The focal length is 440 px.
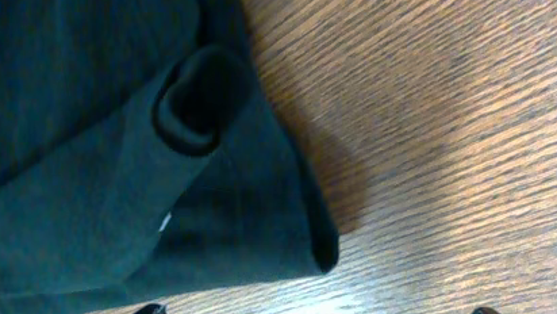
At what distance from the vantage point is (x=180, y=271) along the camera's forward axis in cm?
15.0

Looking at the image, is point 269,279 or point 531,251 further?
point 269,279

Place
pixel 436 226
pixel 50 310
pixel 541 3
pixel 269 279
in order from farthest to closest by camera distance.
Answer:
pixel 50 310, pixel 269 279, pixel 436 226, pixel 541 3

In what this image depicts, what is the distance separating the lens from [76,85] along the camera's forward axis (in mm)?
157

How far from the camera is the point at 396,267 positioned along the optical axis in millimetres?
124

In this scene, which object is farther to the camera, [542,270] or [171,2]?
[171,2]

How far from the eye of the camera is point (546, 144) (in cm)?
9.6

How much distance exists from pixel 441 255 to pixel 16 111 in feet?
0.54

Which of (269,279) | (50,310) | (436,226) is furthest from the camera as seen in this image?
(50,310)

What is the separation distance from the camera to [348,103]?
0.383 ft

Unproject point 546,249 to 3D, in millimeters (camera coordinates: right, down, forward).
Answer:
(67, 23, 102)

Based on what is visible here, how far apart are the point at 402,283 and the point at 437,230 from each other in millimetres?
21

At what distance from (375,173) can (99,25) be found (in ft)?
0.32

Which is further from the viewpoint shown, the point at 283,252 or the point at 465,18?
the point at 283,252

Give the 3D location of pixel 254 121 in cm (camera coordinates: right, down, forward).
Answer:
(-0.6, -1.0, 12.6)

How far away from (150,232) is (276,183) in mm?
48

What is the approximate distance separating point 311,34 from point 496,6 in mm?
45

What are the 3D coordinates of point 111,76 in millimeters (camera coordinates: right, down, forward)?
(-54, -26, 149)

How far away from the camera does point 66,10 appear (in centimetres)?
14.7

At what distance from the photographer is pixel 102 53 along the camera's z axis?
147 mm

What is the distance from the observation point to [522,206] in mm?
102

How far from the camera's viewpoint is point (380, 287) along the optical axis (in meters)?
0.13

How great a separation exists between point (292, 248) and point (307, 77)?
0.05 m
